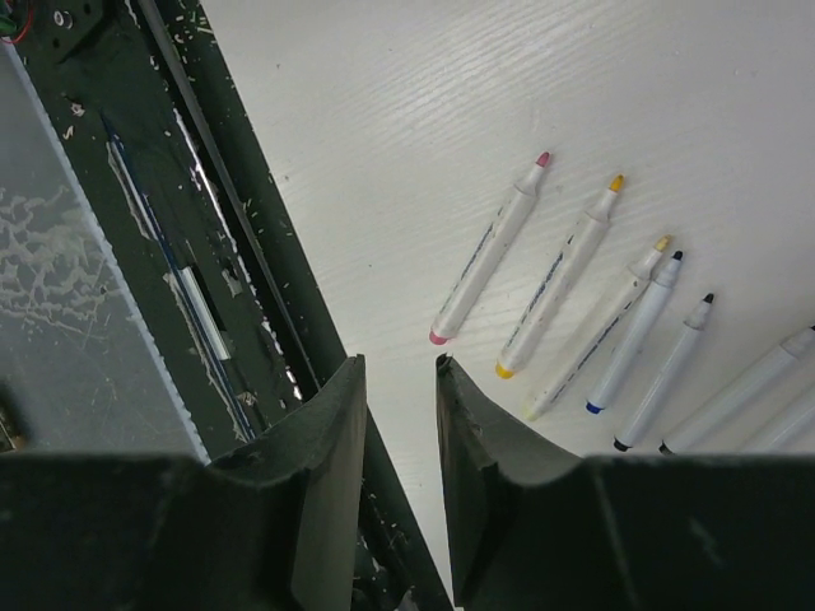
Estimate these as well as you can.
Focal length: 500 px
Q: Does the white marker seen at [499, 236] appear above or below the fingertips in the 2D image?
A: above
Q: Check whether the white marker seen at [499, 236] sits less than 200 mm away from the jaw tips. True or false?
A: true
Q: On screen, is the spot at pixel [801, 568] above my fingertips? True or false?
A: false
